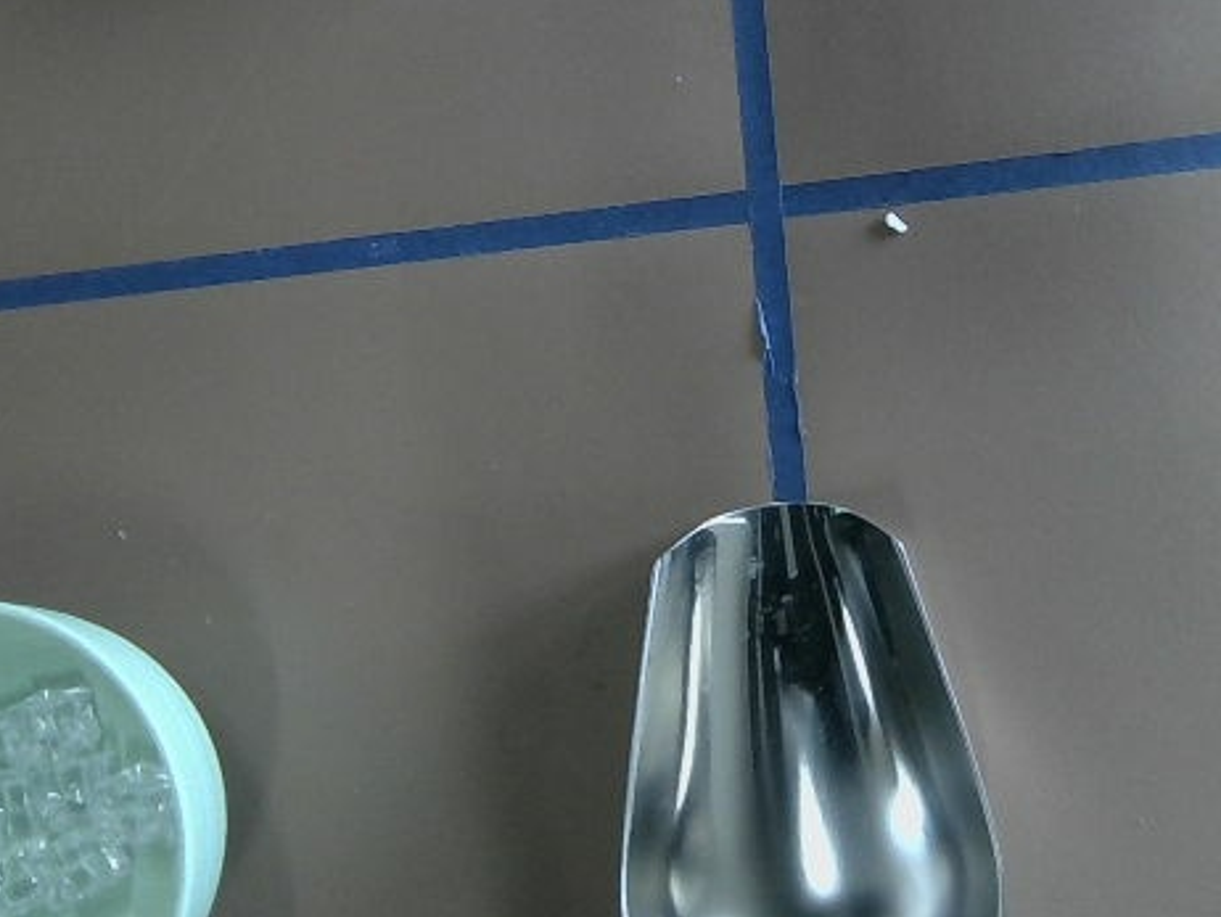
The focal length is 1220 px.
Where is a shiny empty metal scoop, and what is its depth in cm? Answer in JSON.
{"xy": [810, 765], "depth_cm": 32.7}
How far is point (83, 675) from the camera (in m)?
0.375
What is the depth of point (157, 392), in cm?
39.0
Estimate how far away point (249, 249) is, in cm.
38.9
